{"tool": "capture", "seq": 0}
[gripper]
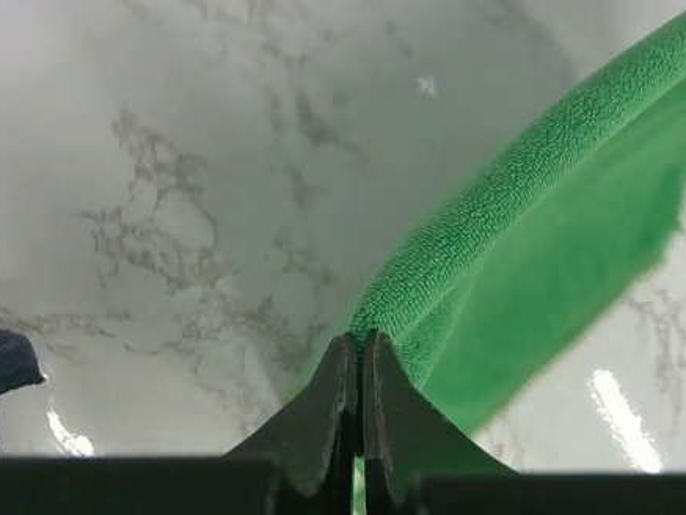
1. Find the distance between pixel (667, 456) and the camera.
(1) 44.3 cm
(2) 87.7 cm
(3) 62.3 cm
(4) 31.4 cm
1
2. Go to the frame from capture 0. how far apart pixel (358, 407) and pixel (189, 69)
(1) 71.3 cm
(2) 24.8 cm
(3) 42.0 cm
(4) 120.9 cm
2
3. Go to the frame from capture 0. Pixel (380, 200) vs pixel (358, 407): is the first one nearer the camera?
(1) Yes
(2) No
2
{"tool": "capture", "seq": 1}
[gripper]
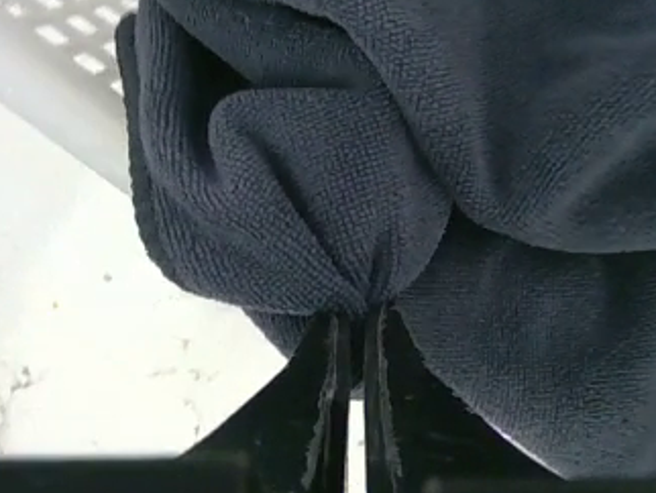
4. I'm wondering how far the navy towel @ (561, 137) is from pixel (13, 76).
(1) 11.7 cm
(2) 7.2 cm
1
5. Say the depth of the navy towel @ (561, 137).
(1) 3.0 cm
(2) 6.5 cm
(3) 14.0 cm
3
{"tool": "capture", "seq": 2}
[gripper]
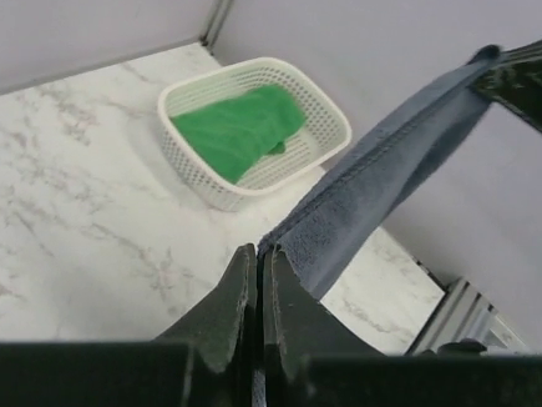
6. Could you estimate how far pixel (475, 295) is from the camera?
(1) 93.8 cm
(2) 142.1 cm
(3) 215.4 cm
1
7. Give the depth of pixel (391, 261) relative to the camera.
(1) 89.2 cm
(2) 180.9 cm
1
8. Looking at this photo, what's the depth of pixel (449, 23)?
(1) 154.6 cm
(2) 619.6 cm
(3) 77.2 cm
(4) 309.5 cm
3
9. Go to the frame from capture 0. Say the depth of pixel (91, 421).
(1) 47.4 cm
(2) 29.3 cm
2
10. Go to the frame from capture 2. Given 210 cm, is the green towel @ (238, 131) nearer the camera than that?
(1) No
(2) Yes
2
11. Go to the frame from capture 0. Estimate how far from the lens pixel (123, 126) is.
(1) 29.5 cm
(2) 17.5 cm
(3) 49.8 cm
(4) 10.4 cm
1
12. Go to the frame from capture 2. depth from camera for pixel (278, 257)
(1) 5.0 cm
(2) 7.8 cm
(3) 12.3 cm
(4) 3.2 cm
3
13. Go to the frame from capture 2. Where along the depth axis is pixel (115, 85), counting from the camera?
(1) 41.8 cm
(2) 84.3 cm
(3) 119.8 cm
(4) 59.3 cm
2
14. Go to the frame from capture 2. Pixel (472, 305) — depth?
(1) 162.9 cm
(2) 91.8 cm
2
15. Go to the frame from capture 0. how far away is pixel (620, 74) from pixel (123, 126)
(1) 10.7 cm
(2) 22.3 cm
2
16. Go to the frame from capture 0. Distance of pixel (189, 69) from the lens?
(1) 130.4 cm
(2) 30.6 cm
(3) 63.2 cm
2
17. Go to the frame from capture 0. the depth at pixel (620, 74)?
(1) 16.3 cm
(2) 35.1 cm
1
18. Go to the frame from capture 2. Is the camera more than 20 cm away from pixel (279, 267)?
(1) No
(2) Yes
1
